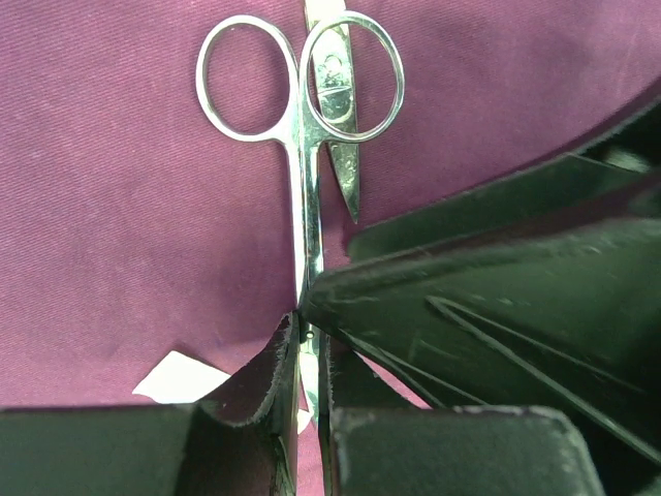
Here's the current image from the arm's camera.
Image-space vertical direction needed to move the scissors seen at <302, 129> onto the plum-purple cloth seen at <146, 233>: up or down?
down
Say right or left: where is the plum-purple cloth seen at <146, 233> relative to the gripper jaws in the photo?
left
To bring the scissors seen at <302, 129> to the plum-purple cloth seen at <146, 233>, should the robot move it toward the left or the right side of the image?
left
